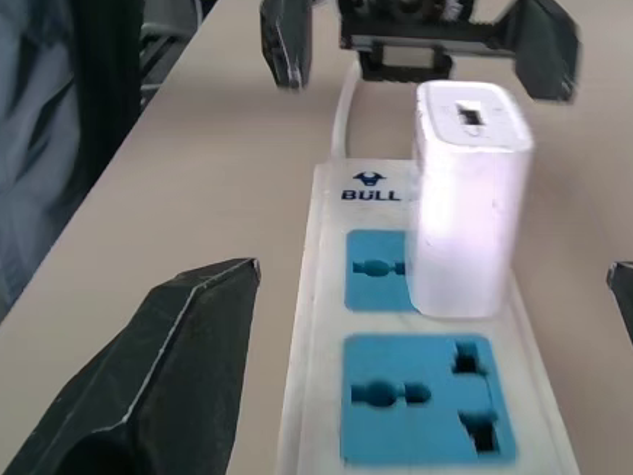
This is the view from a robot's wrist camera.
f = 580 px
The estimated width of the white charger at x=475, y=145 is 2.5 centimetres.
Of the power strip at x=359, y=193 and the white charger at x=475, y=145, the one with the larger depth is the power strip.
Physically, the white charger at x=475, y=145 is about 6.0 centimetres in length.
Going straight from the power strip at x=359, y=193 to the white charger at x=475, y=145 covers 7.3 centimetres.
